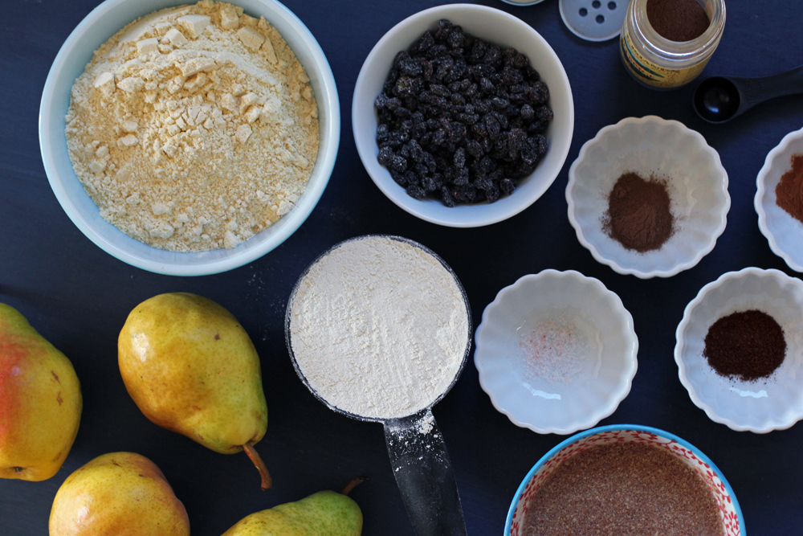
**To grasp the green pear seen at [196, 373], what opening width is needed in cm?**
5.9

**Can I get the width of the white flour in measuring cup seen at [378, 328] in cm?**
8.6

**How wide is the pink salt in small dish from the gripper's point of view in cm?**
8.2

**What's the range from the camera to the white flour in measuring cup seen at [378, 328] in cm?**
36.3

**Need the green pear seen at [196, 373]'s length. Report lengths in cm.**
10.1

